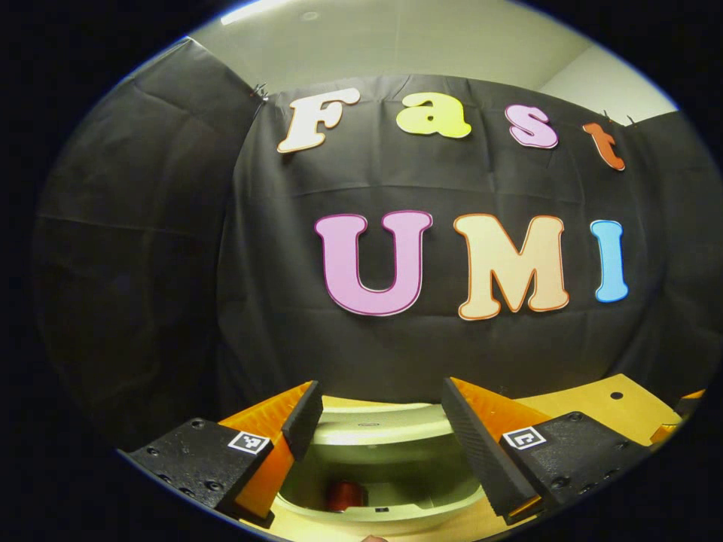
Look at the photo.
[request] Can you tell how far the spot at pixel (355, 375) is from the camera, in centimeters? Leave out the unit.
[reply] 65.8
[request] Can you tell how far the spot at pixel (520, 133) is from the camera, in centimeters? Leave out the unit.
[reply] 52.5
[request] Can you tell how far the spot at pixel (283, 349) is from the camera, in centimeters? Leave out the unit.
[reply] 71.1
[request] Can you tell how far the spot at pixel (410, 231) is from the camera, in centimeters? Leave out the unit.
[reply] 59.3
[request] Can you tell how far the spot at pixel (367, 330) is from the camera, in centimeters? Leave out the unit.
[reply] 64.1
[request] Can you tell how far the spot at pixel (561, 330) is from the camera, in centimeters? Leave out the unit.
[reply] 49.7
